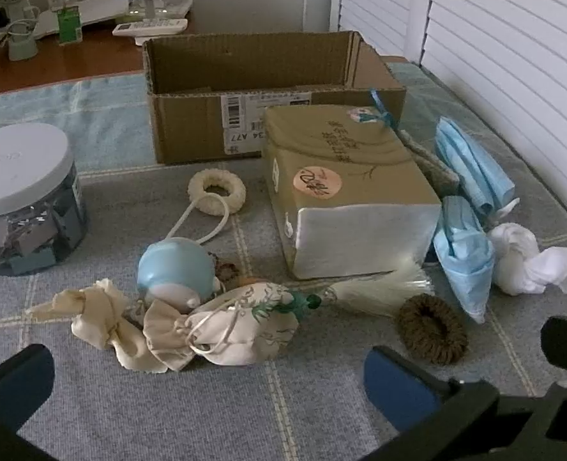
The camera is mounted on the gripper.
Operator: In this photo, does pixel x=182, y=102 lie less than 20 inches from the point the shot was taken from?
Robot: Yes
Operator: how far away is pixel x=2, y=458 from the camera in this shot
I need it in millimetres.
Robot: About 59 millimetres
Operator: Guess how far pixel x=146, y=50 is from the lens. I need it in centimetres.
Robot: About 42.1 centimetres
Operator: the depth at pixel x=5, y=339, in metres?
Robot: About 0.252 metres
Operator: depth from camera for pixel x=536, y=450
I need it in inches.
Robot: About 2.6 inches
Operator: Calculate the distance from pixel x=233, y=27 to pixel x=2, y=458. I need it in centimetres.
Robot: About 110.4 centimetres
